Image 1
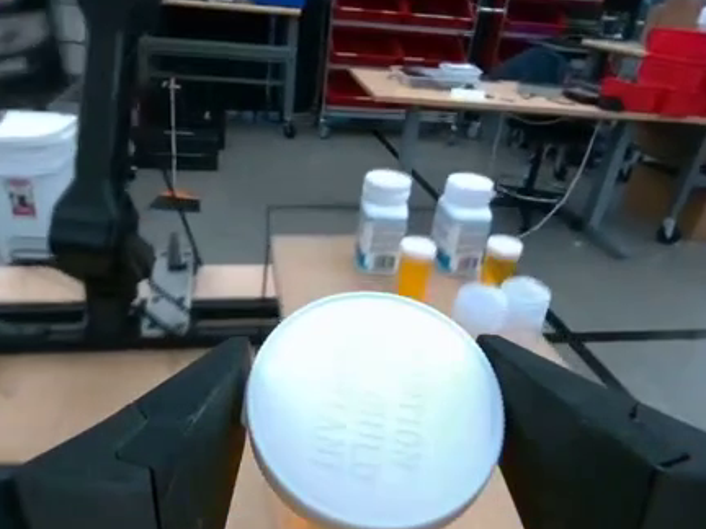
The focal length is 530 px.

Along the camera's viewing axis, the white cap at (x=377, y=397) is 0.09 metres out.
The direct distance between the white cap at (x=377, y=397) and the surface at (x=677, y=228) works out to 3.68 metres.
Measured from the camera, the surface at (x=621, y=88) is 2.60 metres away.
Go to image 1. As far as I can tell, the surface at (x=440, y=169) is 3.89 metres from the camera.
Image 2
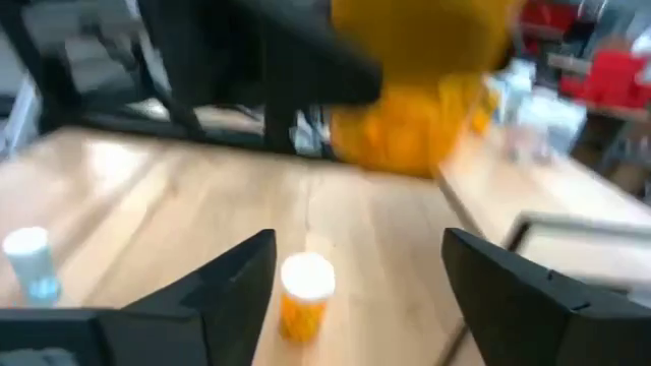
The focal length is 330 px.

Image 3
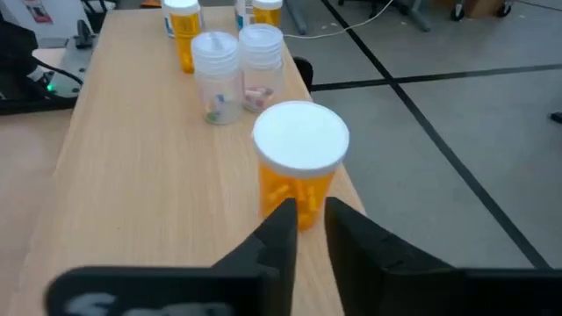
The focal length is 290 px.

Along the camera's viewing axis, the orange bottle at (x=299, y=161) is 0.12 metres out.
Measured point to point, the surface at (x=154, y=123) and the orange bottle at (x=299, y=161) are 0.15 metres apart.
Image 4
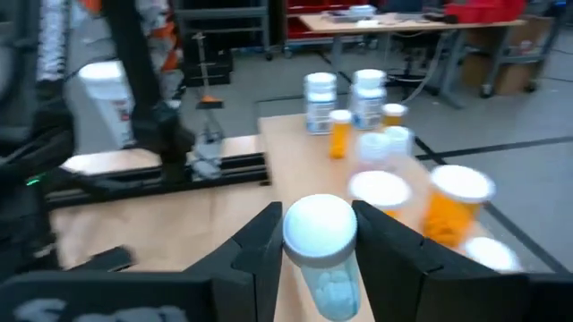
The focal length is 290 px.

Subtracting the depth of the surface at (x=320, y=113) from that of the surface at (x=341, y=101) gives 2.45 metres.
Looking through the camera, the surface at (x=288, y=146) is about 0.42 metres away.
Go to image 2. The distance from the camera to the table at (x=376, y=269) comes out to 0.40 metres.
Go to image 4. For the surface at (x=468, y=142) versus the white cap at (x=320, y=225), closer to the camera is the white cap at (x=320, y=225).
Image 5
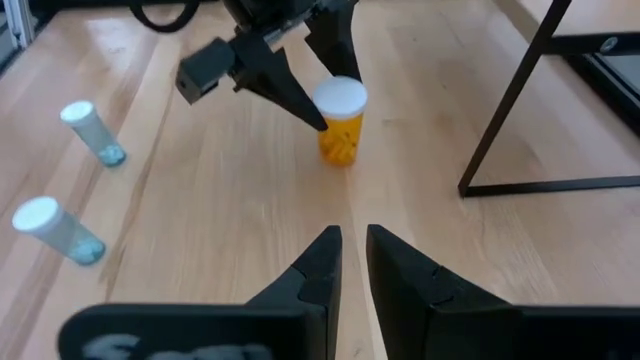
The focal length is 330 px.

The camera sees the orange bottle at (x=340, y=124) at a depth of 0.26 metres.
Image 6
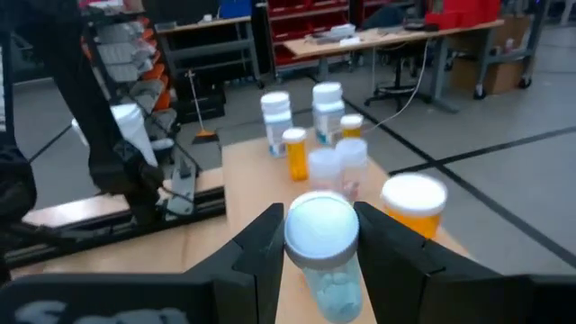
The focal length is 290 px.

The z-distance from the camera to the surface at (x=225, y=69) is 4.02 metres.
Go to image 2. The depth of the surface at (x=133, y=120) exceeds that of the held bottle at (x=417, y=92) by 0.45 metres.
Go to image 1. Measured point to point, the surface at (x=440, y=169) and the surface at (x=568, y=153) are 0.89 metres apart.
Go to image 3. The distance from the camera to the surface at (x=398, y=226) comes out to 1.26 metres.
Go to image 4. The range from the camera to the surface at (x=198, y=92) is 3.20 metres.
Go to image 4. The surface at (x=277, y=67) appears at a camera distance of 3.92 metres.
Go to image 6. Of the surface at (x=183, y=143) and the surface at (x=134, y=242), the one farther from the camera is the surface at (x=183, y=143).
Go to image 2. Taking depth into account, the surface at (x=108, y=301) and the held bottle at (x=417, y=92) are 0.32 metres apart.
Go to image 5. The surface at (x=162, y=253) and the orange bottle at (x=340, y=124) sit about 0.18 metres from each other.
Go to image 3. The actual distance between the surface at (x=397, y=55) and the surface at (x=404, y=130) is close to 0.88 metres.
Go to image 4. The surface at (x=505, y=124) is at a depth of 2.48 metres.
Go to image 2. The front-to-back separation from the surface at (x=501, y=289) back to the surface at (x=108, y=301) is 0.22 metres.
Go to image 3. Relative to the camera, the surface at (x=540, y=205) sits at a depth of 1.39 metres.
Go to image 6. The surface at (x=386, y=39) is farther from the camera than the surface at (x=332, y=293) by 2.22 metres.
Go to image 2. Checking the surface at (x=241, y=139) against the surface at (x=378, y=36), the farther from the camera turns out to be the surface at (x=241, y=139).
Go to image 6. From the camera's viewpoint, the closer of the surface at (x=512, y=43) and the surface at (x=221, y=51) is the surface at (x=512, y=43).
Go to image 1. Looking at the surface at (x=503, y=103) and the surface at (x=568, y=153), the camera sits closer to the surface at (x=503, y=103).
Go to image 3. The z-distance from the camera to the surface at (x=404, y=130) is 1.68 metres.
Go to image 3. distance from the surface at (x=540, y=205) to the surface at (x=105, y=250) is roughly 1.85 metres
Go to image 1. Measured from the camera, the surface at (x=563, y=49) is 3.66 metres away.
